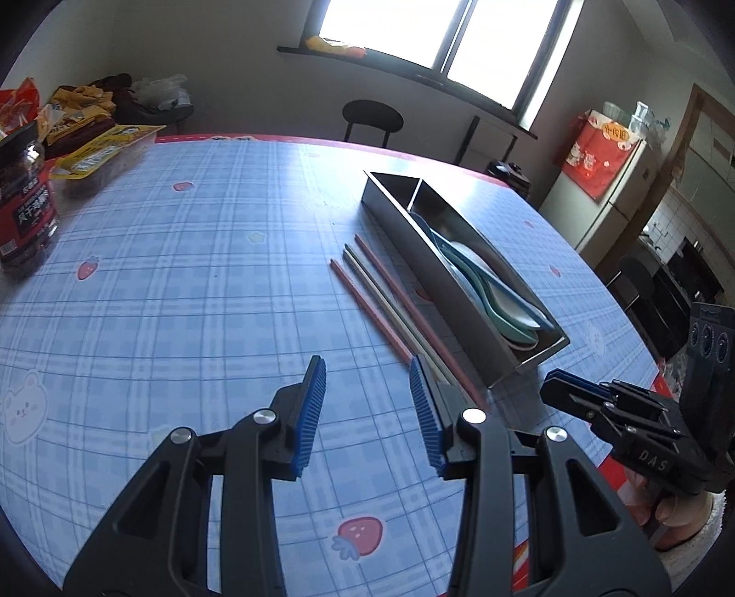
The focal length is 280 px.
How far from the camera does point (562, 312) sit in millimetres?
318

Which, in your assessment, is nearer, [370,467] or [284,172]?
[370,467]

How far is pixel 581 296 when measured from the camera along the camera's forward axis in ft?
1.23

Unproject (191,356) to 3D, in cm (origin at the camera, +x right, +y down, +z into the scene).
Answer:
(-11.2, 3.9, 15.2)

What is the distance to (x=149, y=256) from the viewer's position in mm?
191

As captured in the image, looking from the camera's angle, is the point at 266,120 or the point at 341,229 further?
the point at 266,120

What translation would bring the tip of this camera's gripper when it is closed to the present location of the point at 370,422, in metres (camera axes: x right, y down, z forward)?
(0.002, 0.043, 0.030)

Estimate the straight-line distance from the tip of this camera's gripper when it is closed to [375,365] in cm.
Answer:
6.2

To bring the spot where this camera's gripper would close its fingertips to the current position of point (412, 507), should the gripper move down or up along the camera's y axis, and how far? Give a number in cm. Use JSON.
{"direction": "down", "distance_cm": 8.7}

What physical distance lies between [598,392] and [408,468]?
0.454ft

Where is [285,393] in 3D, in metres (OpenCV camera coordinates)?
(-0.028, 0.034, 0.090)

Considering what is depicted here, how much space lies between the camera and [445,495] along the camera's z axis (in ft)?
0.45

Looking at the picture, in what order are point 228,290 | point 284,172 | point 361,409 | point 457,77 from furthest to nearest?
point 457,77 → point 284,172 → point 228,290 → point 361,409

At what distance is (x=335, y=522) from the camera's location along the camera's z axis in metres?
0.11

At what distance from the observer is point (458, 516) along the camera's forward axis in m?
0.13

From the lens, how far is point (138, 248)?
192 mm

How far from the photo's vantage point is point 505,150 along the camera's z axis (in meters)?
1.43

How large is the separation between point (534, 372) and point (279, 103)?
1232 millimetres

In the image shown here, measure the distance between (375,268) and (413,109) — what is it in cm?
123.8

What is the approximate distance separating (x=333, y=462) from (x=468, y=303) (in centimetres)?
14.8

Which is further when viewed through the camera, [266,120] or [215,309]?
[266,120]

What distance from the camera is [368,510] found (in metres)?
0.12

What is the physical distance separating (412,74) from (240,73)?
0.75m

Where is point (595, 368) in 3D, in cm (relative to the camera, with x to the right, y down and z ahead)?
(28.3, 9.3, 25.9)

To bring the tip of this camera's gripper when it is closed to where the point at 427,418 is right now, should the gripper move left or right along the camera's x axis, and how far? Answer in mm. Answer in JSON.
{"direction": "right", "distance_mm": 19}

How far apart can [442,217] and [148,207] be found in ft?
1.16

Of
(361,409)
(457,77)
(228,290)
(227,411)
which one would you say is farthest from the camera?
(457,77)
